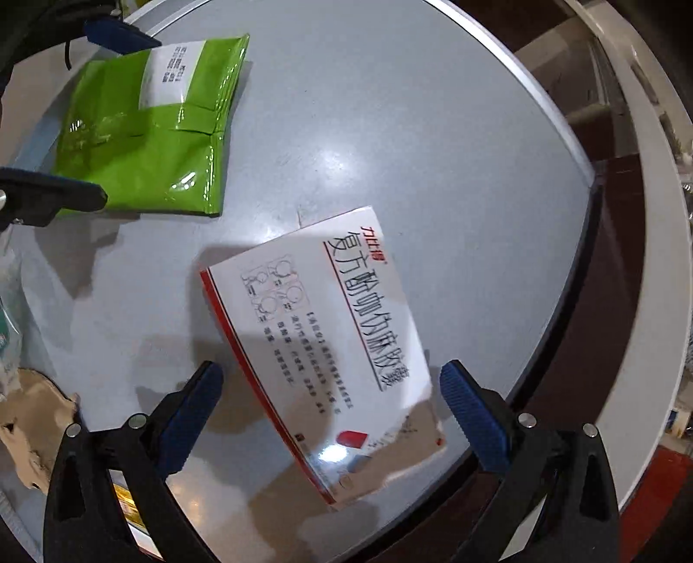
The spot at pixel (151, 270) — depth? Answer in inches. about 3.9 inches
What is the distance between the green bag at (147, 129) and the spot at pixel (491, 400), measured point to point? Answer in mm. about 168 millimetres
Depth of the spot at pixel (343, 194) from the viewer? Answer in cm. about 11.2 centimetres
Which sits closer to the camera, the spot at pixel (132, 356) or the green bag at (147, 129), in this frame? the green bag at (147, 129)
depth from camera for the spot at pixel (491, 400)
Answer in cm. about 7.6 centimetres
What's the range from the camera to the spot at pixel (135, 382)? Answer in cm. about 9.9 centimetres
